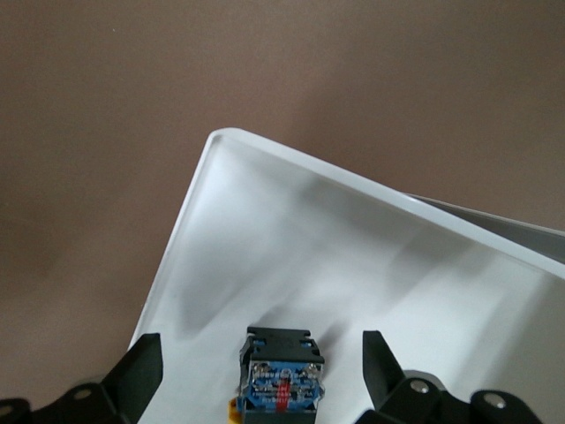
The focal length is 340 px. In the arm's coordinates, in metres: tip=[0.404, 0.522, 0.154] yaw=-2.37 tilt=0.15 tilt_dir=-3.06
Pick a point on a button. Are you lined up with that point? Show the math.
Button: pixel (281, 375)
Going straight down, the gripper lands at: (262, 337)
Error right in the picture ≈ 0.007 m
Error up in the picture ≈ -0.011 m
Picture right, in the arm's axes = (cos(yaw), sin(yaw)) = (cos(-2.37), sin(-2.37)) = (-0.717, -0.697)
Picture up, in the arm's axes = (-sin(yaw), cos(yaw)) = (0.697, -0.717)
Move = error right · picture right + error up · picture up = 0.007 · (-0.717, -0.697) + (-0.011) · (0.697, -0.717) = (-0.013, 0.003) m
Goal = tip + move = (0.404, 0.522) + (-0.013, 0.003) = (0.391, 0.525) m
Distance to move = √((-0.013)² + 0.003²) = 0.013 m
Lined up (within 0.02 m)? 0.013 < 0.02, so yes
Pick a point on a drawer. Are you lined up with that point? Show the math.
Drawer: pixel (292, 230)
Going straight down, the gripper lands at: (262, 337)
Error right in the picture ≈ 0.018 m
Error up in the picture ≈ 0.048 m
Picture right, in the arm's axes = (cos(yaw), sin(yaw)) = (cos(-2.37), sin(-2.37)) = (-0.717, -0.697)
Picture up, in the arm's axes = (-sin(yaw), cos(yaw)) = (0.697, -0.717)
Move = error right · picture right + error up · picture up = 0.018 · (-0.717, -0.697) + 0.048 · (0.697, -0.717) = (0.021, -0.047) m
Goal = tip + move = (0.404, 0.522) + (0.021, -0.047) = (0.425, 0.475) m
Distance to move = √(0.021² + (-0.047)²) = 0.051 m
Lined up (within 0.02 m)? 0.051 ≥ 0.02, so no
